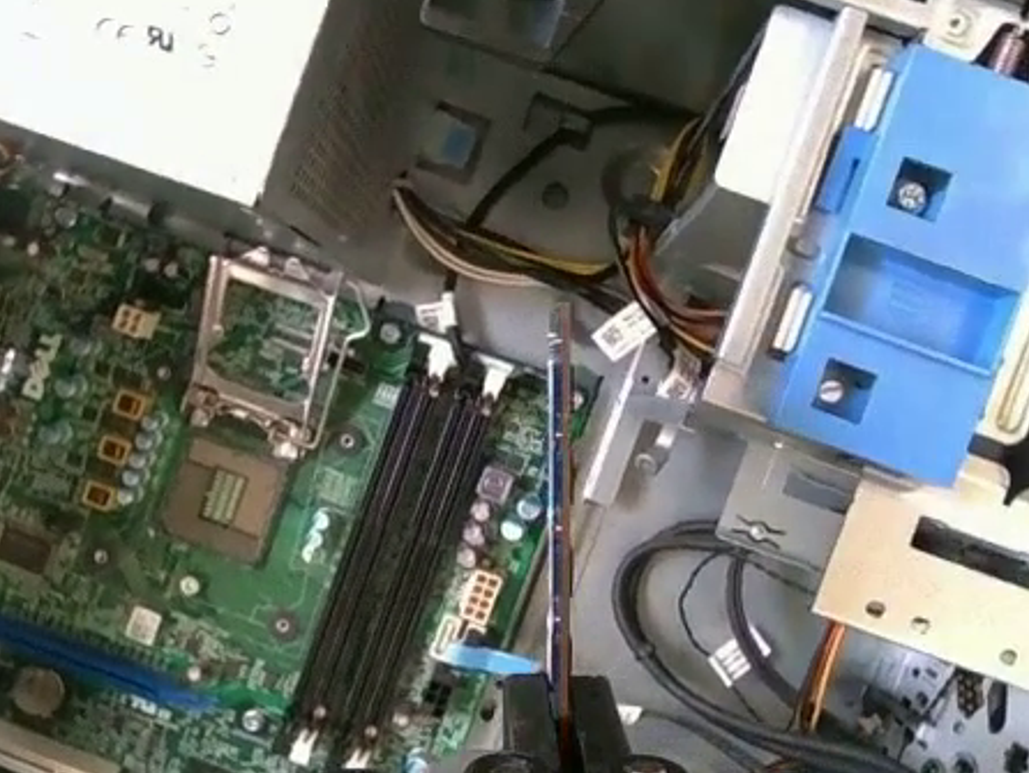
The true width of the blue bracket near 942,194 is 42 millimeters.
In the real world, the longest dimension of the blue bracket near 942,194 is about 81 millimeters.
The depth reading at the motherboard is 347 millimeters.
